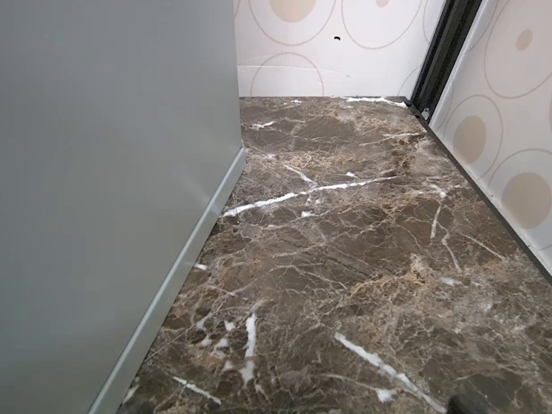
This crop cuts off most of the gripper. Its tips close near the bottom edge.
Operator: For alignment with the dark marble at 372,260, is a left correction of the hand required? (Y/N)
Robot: N.
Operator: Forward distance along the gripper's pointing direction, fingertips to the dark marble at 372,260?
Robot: 5.4 inches.
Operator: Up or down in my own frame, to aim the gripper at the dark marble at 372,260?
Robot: Down.
